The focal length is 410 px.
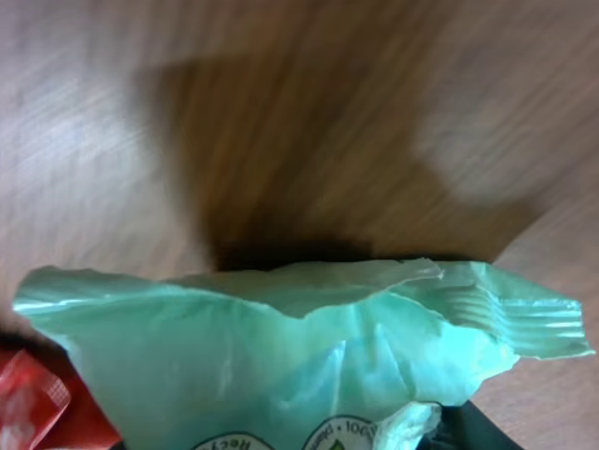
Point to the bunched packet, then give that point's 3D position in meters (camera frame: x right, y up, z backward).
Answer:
(297, 351), at (0.000, -0.021, -0.067)

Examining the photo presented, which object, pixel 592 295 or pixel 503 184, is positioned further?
pixel 592 295

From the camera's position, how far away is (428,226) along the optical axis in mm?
78

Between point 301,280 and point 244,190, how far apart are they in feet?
0.062

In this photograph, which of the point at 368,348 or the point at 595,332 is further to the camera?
the point at 595,332

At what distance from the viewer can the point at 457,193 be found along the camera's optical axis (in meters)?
0.072

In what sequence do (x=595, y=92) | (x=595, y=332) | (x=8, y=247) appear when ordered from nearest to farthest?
(x=595, y=92)
(x=8, y=247)
(x=595, y=332)

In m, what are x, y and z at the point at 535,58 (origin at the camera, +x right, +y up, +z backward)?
(0.033, 0.023, -0.054)

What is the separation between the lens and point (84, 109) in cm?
6.0

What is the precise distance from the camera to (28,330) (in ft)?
0.334

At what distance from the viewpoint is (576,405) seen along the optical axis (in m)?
0.150

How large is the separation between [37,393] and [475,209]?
105 mm

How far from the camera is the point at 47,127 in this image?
62 mm

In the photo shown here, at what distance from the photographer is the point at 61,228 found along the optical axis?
7.8 centimetres

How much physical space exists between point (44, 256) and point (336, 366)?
6.2cm

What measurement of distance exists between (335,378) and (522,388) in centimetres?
10.6

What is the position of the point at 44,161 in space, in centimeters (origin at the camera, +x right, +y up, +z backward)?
(-4.1, 1.0, -6.7)

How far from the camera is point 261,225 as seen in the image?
3.03 inches
